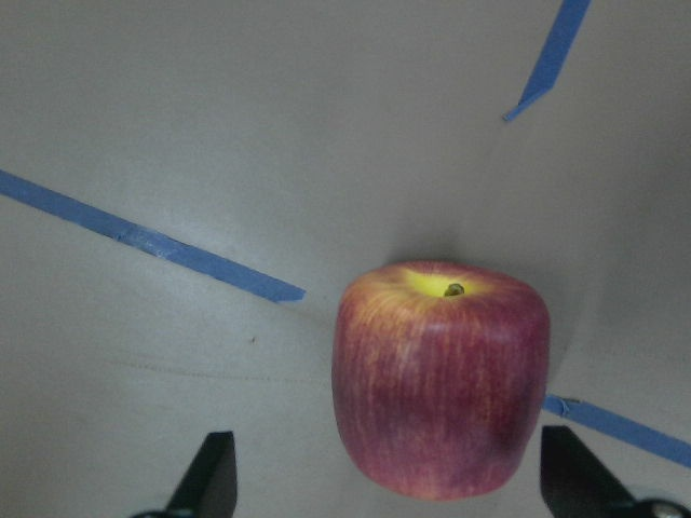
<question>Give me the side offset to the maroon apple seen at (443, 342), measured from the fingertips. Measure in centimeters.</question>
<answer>1.5 right</answer>
